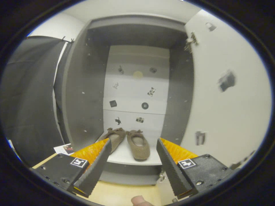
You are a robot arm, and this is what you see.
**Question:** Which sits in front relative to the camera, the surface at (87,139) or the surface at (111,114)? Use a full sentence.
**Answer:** For the surface at (87,139) versus the surface at (111,114), closer to the camera is the surface at (87,139).

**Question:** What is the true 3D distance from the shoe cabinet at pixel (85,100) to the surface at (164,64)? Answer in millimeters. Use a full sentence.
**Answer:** The vector from the shoe cabinet at pixel (85,100) to the surface at (164,64) has a length of 446 millimetres.

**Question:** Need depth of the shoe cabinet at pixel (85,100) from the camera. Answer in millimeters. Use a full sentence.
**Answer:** The shoe cabinet at pixel (85,100) appears at a camera distance of 308 millimetres.

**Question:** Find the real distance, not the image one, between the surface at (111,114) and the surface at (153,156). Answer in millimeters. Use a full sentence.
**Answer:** From the surface at (111,114) to the surface at (153,156) it is 332 millimetres.

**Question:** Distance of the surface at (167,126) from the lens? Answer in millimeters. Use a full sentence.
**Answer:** The estimated depth of the surface at (167,126) from the camera is 411 millimetres.

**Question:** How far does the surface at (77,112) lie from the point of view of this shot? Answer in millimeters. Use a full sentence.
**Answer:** The distance from the camera to the surface at (77,112) is 262 millimetres.

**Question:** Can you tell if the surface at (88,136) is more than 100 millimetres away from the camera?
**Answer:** Yes.

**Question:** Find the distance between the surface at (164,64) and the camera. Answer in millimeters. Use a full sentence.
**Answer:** In this image, the depth of the surface at (164,64) is roughly 468 millimetres.

